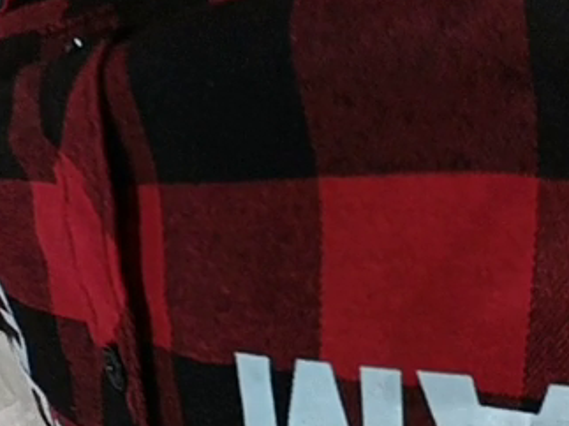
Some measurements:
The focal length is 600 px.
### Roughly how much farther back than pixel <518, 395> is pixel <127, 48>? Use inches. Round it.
1 in.

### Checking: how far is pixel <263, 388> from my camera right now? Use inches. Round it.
It's about 5 in away.

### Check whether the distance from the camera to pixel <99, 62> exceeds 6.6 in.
no

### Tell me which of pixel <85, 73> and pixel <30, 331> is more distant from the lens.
Looks like pixel <30, 331>.

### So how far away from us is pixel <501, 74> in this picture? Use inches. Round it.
Looks like 3 in.

